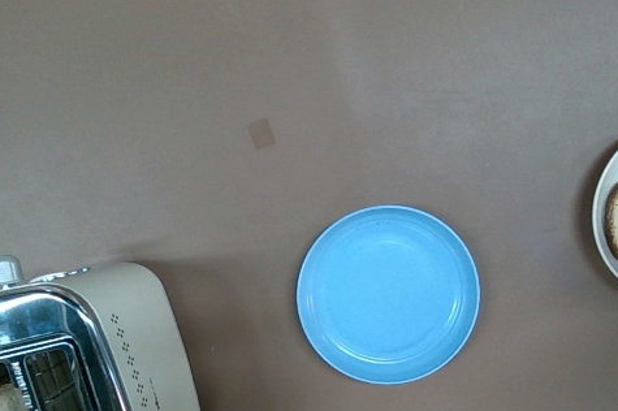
estimated width of the blue plate: 20 centimetres
